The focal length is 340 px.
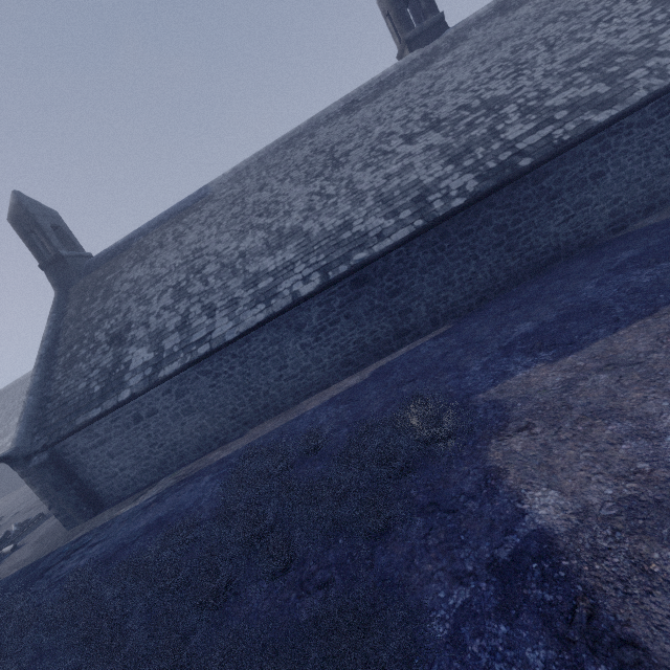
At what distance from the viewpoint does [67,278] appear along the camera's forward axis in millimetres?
15367

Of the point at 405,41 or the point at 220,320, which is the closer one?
the point at 220,320

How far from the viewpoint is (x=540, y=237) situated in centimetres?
952

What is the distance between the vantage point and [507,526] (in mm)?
3562

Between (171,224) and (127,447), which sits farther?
(171,224)

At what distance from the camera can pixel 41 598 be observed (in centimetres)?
760

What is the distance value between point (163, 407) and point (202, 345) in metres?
2.48

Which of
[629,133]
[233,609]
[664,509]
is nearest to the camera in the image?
[664,509]

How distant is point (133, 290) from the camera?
43.5 ft

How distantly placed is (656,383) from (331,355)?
291 inches

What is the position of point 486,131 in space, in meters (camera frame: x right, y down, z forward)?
(4.59, -6.18, 10.17)

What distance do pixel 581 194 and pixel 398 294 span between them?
5.67 metres

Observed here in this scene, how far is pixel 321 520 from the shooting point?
4.89 meters

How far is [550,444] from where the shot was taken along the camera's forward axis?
13.8ft

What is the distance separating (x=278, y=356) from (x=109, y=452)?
665cm

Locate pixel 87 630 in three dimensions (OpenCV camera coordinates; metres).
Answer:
(-3.74, 4.47, 5.07)

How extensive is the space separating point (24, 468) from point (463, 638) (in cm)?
1381

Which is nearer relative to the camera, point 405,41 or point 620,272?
point 620,272

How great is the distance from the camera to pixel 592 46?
10367 mm

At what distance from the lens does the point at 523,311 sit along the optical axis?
809cm

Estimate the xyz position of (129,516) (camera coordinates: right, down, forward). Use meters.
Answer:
(-5.88, 5.19, 9.58)

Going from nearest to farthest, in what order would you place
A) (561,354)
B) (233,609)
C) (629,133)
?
(233,609) < (561,354) < (629,133)

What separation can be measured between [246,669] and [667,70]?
14849mm
